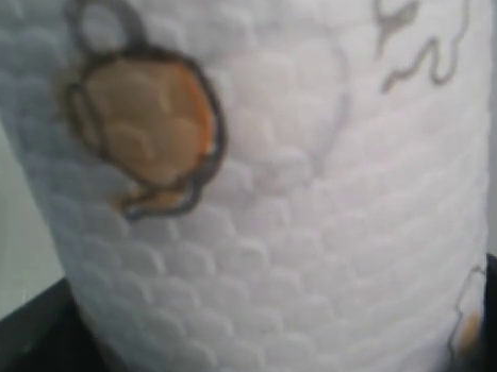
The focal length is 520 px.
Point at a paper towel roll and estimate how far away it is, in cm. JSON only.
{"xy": [296, 283], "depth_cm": 6.5}
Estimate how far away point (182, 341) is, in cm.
7.1
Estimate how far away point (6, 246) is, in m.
0.352
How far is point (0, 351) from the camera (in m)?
0.074
